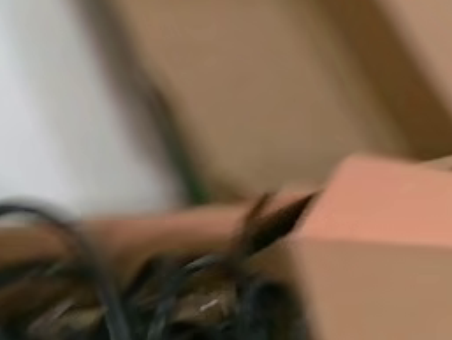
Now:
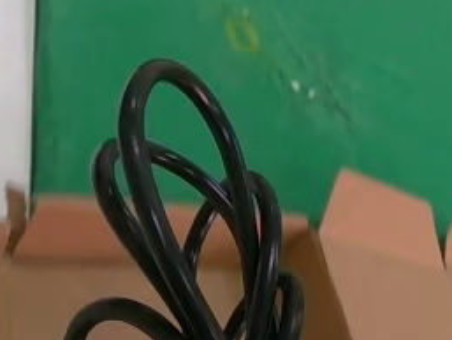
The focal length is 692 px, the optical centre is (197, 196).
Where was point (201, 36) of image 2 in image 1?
out of view
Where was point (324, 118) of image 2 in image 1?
out of view
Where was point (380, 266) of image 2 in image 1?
out of view
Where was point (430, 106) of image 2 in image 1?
out of view
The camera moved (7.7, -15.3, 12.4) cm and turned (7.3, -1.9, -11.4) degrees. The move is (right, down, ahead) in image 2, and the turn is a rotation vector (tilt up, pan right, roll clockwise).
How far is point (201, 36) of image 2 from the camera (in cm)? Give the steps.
Same point in image 1: out of view, so can't triangulate
Estimated depth ≈ 56.1 cm
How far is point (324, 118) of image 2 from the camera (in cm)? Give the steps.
Same point in image 1: out of view, so can't triangulate
Estimated depth ≈ 57.7 cm
